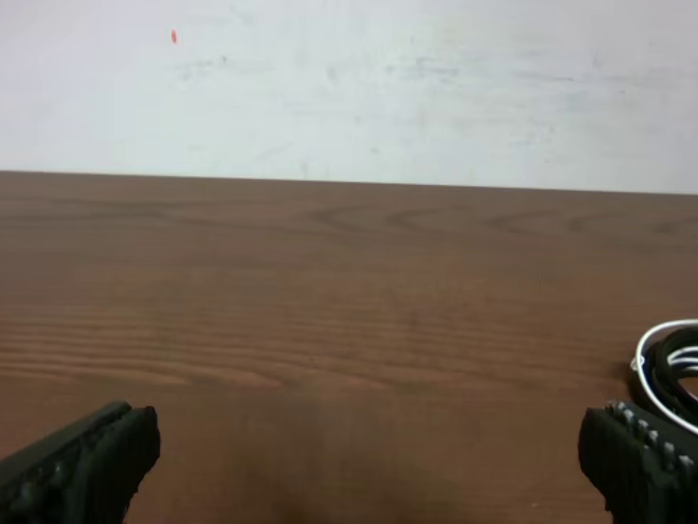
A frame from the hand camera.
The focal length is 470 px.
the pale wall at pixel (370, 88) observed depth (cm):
55.5
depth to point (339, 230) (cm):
50.4
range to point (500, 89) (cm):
55.0
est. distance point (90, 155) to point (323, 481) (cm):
53.5
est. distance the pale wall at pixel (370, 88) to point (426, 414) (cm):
39.5
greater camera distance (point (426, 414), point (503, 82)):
point (503, 82)
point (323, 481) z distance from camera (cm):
26.2
